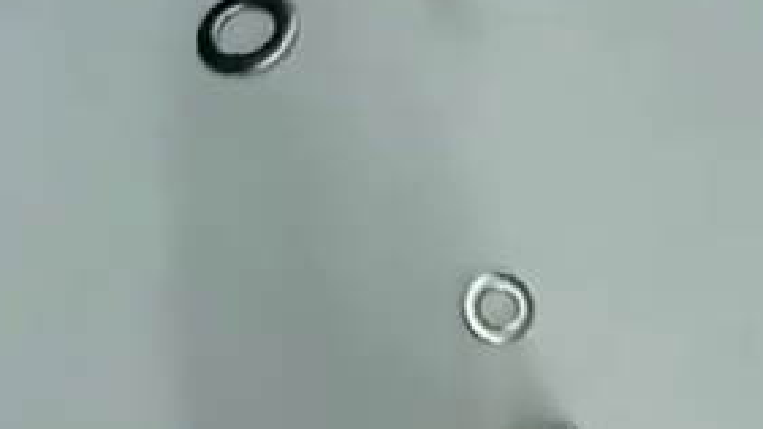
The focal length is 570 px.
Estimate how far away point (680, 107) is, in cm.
17.5
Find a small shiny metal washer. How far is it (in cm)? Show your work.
Pixel: (492, 291)
Endpoints: (462, 308), (533, 308)
Span in the image = 533 - 462 = 71 px
Physical span ≈ 2.0 cm
Distance from the camera = focal length · physical span / span in the image = 570 · 2.0 / 71 = 16.1 cm
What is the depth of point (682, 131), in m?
0.173
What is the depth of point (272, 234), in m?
0.165
